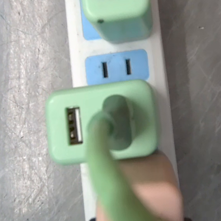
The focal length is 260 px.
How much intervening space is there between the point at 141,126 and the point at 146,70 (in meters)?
0.049

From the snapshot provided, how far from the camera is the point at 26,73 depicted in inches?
7.01

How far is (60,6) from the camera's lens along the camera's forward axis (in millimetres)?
173

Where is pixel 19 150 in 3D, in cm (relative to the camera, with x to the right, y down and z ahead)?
(-5.8, 2.3, 18.1)

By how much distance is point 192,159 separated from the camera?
0.532ft

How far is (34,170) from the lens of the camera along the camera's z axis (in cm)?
17.9

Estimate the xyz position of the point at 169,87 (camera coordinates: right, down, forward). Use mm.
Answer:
(38, -14, 163)

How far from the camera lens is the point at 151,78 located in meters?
0.134

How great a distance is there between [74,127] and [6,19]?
117 millimetres

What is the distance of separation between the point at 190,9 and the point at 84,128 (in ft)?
0.359

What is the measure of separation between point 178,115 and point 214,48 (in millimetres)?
46

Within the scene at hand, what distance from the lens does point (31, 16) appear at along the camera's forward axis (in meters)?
0.176

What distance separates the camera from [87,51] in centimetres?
13.8

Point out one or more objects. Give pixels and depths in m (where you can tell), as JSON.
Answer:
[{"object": "pink plug", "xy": [140, 192]}, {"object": "free blue socket", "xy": [116, 66], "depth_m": 0.136}]

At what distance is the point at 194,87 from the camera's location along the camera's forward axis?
6.30 inches
